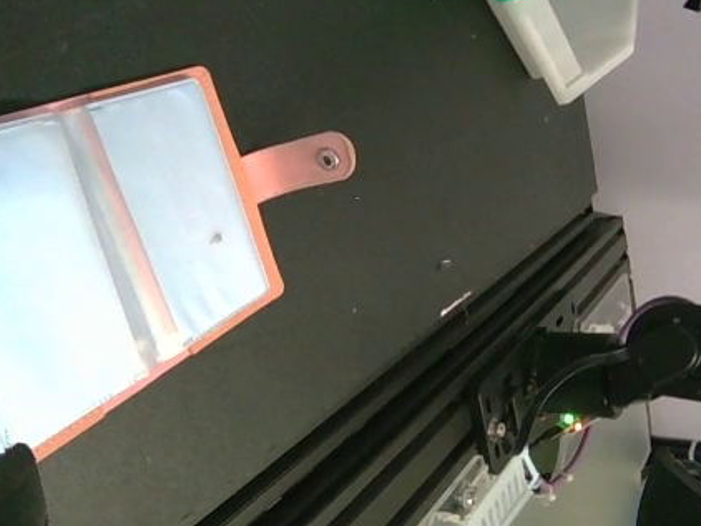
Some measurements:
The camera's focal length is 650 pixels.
Operator: camera to the surface at <67, 488> distance pls
In mm, please.
Robot: 215
Operator: Check whether the surface at <55, 374> lies at a greater depth than the surface at <155, 22>.
Robot: Nope.
Operator: In this picture, how far from the camera is the surface at <414, 284> (mm)?
Robot: 392
Operator: Give the depth of the surface at <499, 256> relative to the camera. In mm, please.
Robot: 488
Operator: Does the surface at <25, 248> sit beyond the 150mm mark from the camera?
Robot: Yep.
